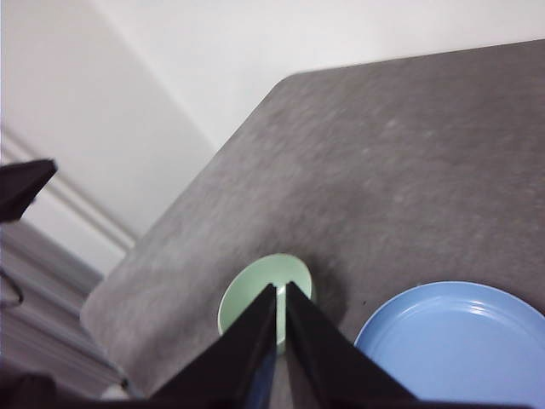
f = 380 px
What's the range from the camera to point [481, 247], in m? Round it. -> About 0.45 metres.
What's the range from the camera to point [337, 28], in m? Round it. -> About 0.83 metres.
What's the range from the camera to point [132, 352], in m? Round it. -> About 0.62 metres.
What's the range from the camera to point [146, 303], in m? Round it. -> About 0.69 metres.
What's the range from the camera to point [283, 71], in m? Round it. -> About 1.02 metres.
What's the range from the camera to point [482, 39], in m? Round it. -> About 0.68 metres.
